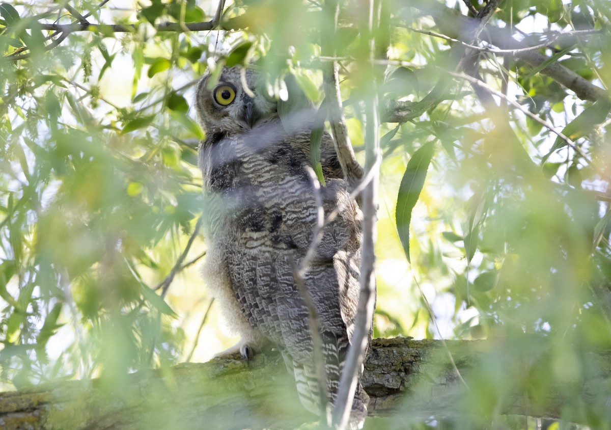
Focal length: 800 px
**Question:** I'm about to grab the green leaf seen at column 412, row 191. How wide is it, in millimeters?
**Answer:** 22 millimeters

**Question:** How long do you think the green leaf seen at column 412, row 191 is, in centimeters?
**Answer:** About 12.5 centimeters.

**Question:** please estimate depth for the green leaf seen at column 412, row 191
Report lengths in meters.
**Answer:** 0.842 meters from the camera.

